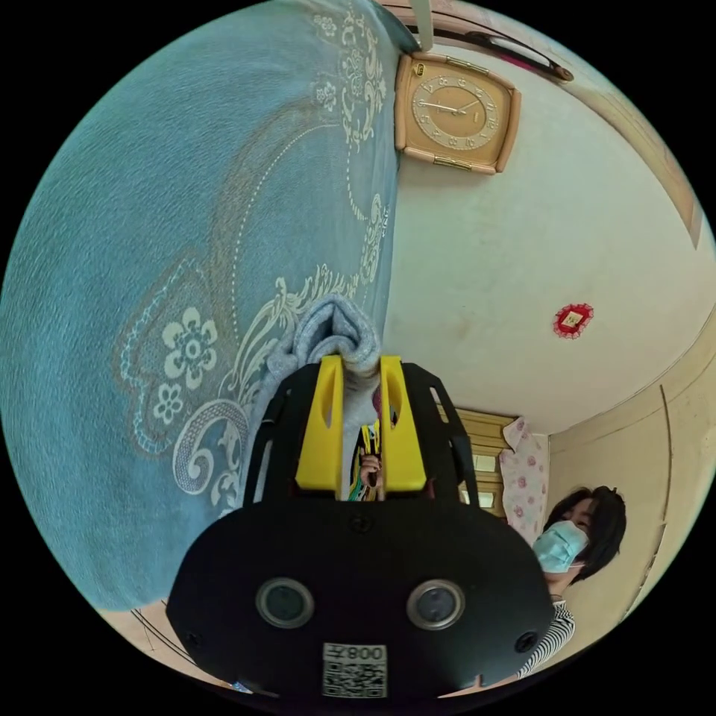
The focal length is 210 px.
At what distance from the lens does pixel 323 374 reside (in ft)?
0.35

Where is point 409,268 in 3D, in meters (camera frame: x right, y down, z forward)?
(0.170, -0.324, 0.676)

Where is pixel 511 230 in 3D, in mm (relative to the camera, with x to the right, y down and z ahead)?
(446, -386, 446)

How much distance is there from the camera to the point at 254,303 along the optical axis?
10.1 cm

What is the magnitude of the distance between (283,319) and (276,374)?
0.124 feet

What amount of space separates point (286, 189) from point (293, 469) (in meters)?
0.14

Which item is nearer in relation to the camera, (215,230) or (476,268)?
(215,230)

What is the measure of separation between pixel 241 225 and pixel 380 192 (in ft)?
1.15

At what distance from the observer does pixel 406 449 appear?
0.07m

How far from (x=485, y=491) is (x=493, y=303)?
1353mm

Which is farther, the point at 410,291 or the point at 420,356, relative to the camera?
the point at 420,356

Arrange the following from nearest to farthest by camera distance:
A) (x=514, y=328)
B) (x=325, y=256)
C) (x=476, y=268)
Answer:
(x=325, y=256), (x=476, y=268), (x=514, y=328)

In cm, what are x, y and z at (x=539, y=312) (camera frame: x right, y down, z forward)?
(71.4, -19.7, 63.4)

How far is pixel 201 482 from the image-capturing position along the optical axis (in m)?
0.07

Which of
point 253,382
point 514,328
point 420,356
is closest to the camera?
point 253,382

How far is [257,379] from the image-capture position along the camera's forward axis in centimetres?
11.8

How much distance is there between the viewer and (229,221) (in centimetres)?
6.5

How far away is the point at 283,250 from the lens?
0.11 meters

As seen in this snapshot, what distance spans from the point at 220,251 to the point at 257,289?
0.109ft

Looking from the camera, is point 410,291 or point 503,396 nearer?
point 410,291

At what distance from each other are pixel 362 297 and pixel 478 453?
152.9cm

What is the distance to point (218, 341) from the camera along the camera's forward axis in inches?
3.16

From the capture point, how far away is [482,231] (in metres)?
0.48
